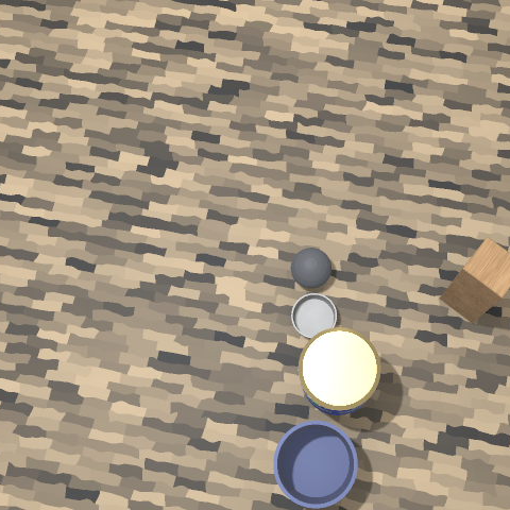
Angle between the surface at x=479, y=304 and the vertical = 0 degrees
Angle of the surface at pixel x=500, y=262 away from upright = 90 degrees
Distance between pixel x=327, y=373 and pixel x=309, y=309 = 13.3 centimetres
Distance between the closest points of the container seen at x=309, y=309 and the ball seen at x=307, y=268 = 0.5 centimetres
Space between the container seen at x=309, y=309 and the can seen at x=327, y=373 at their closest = 0.7 centimetres
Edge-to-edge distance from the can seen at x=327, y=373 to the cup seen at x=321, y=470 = 1.0 centimetres
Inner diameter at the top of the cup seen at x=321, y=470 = 7.0 centimetres
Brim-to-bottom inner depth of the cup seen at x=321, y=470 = 6.1 centimetres
